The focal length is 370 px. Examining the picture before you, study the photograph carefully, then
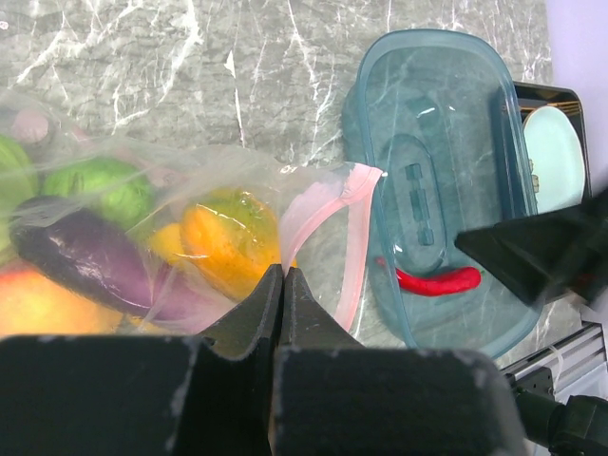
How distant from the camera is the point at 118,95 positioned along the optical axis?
0.314 metres

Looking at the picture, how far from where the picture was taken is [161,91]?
0.331 meters

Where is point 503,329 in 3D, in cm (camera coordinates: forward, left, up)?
(54.9, -29.9, -14.7)

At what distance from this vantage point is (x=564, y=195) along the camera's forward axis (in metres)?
0.620

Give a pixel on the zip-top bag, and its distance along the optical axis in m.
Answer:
[237, 166], 0.358 m

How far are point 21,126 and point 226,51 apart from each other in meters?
0.189

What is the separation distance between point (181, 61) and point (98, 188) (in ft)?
0.504

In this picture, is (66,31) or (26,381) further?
(66,31)

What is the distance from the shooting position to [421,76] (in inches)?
19.28

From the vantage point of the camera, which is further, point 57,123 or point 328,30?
point 328,30

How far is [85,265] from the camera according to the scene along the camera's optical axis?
0.692 ft

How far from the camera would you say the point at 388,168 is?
45.4 centimetres

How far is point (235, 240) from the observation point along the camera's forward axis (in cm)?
22.7

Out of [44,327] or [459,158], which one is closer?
[44,327]

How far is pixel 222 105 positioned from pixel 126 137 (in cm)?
9.4

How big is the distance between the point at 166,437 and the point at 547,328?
0.729 meters

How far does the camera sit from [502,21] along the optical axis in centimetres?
58.4

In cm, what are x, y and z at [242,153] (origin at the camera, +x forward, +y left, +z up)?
(36.5, 5.9, 7.6)
